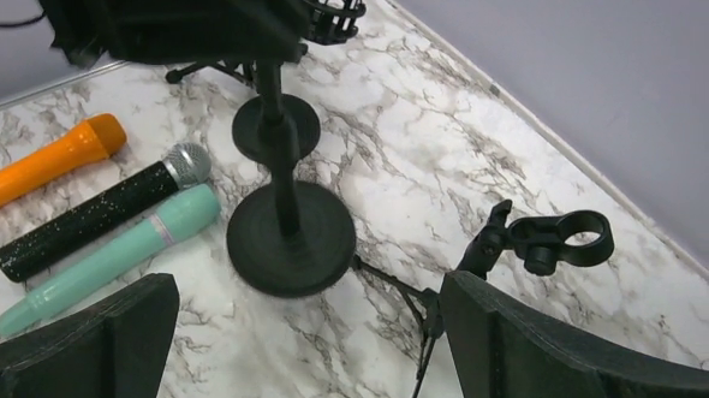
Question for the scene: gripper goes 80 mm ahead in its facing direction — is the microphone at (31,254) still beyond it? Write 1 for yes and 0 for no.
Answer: 1
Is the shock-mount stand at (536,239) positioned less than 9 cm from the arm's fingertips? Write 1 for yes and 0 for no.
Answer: 0
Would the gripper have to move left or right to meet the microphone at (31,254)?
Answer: left
